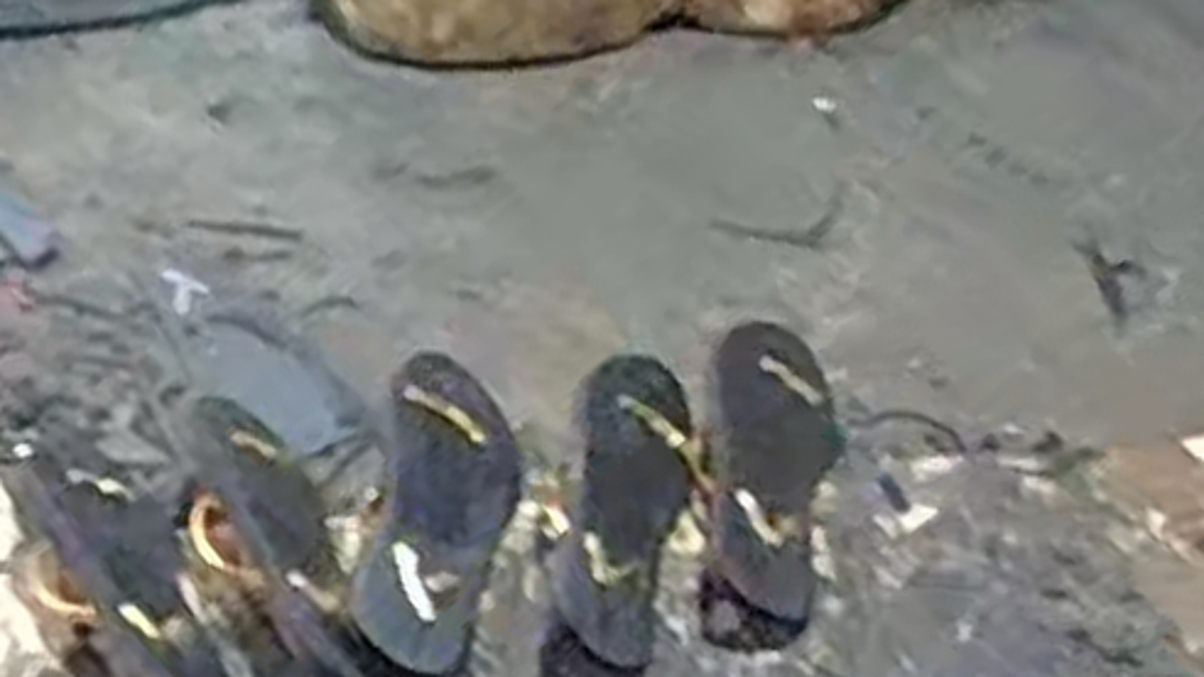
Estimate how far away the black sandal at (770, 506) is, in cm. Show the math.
Endpoints: (778, 322), (761, 652)
Physical size ≈ 19.2 cm
Apparent size = √((778 - 761)² + (652 - 322)²) = 330 px
Focal length ≈ 1790 px
Distance from the camera = focal length · physical size / apparent size = 1790 · 19.2 / 330 = 104.1 cm
